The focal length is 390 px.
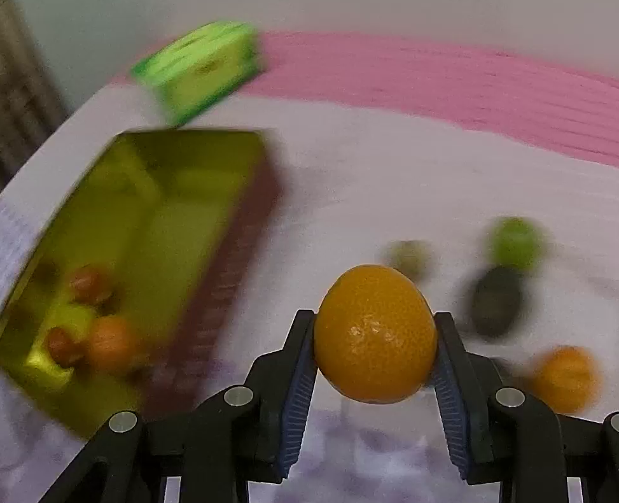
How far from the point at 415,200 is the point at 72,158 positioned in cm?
41.7

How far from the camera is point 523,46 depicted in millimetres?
331

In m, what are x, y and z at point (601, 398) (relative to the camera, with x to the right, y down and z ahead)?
(0.155, 0.087, 0.161)

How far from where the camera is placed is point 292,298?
248mm

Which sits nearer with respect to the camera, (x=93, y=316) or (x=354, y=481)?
(x=354, y=481)

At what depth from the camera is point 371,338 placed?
0.319 ft

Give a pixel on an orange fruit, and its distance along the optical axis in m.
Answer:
[113,343], 0.220 m

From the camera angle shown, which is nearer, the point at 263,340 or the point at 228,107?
the point at 263,340

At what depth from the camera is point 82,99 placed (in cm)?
95.1

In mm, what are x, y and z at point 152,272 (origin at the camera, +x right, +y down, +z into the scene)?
(-121, 17, 286)

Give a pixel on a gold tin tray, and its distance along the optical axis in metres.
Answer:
[167,197], 0.331 metres

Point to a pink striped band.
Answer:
[562,95]

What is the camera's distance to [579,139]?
10.47 inches

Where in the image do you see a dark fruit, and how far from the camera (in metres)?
[498, 302], 0.187 metres

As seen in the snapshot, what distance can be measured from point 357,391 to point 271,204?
19.8cm

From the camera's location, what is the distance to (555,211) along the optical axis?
0.235 m

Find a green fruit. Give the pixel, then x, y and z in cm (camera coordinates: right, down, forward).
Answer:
[514,241], at (11.4, -0.4, 19.8)

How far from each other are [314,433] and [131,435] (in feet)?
0.471

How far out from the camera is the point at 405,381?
0.097 metres

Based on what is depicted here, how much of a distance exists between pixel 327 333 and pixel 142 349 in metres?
0.184

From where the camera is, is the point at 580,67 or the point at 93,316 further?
the point at 580,67

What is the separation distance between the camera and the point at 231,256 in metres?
0.239
